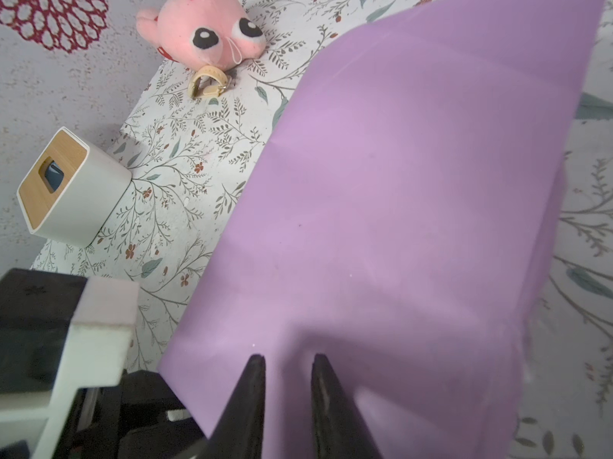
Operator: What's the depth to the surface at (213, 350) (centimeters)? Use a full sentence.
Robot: The depth of the surface at (213, 350) is 11.7 centimeters.
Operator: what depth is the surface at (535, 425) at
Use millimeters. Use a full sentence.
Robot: From the lens, the surface at (535, 425) is about 127 millimeters away.
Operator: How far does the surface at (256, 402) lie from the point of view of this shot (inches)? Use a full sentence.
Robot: The depth of the surface at (256, 402) is 2.8 inches.
